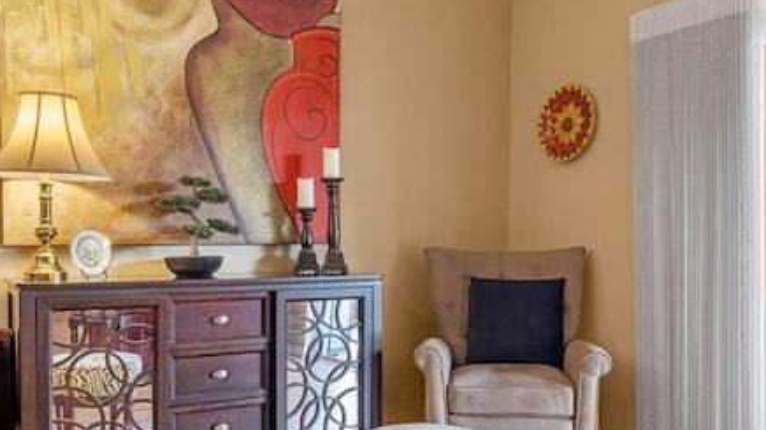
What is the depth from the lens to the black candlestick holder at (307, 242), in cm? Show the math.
Opposite edges: (307, 207), (307, 276)
Real span across the view ≈ 31.1 cm
Span in the image = 276 - 207 = 69 px
Focal length ≈ 730 px
Distance = focal length · real span / span in the image = 730 · 31.1 / 69 = 329.0 cm
